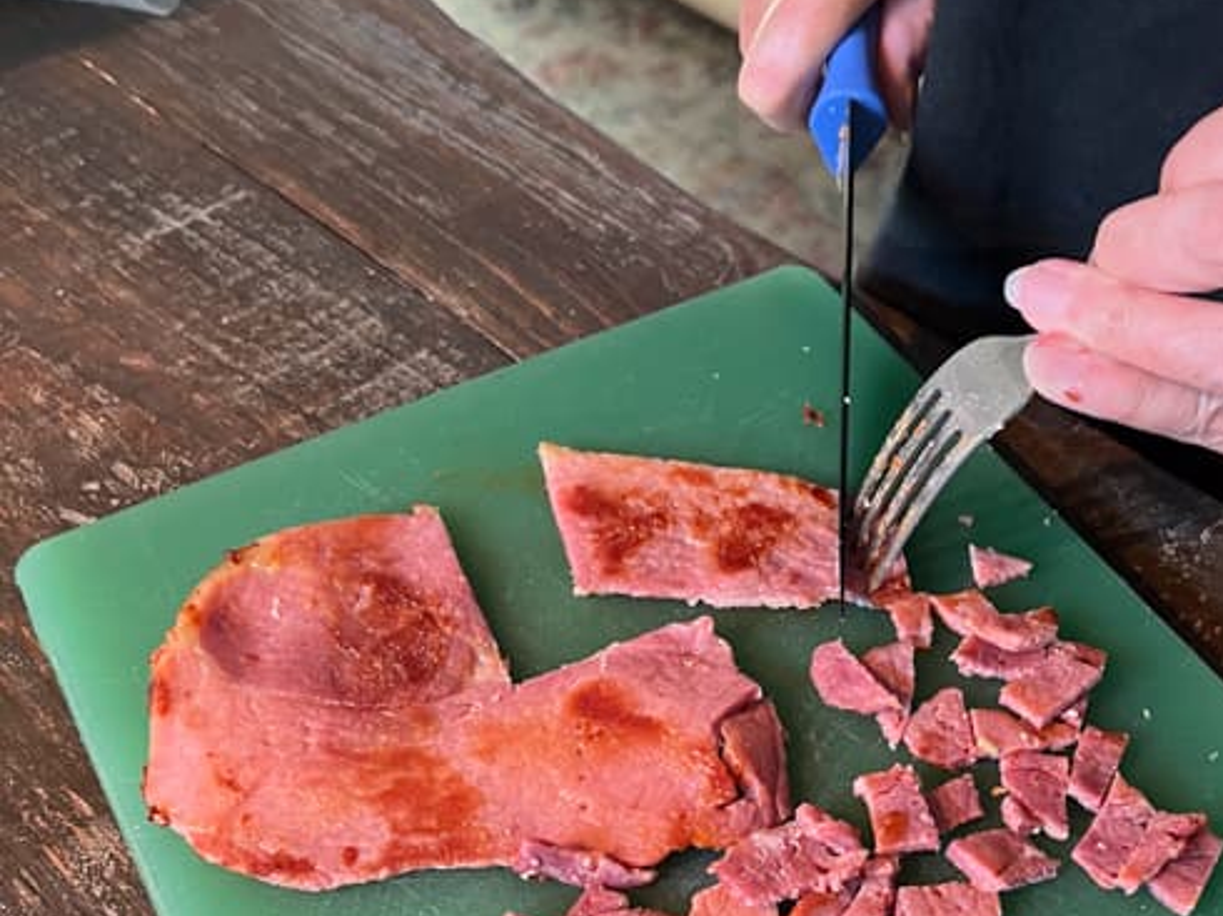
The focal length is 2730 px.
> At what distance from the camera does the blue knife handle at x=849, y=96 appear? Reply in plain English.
Depth: 80.1 centimetres.
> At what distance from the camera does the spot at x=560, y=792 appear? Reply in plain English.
Depth: 70.7 centimetres.
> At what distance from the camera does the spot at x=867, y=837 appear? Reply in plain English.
Depth: 70.8 centimetres.
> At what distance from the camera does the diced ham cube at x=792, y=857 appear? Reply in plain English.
Depth: 69.7 centimetres.
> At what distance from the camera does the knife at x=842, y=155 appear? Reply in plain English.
Depth: 79.4 centimetres.
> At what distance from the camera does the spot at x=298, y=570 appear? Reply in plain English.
Depth: 74.0 centimetres.
